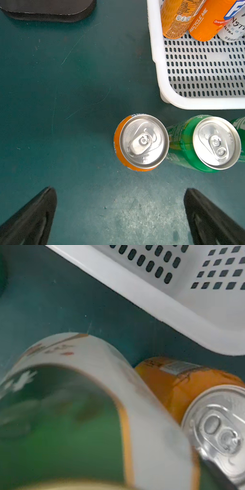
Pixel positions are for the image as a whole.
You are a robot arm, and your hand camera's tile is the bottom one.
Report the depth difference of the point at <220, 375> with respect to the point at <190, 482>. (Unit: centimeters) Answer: About 12.9 cm.
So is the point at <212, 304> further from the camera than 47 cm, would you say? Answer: No.
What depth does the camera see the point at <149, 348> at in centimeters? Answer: About 30.5 cm.
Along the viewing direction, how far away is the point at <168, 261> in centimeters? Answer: About 30.0 cm.
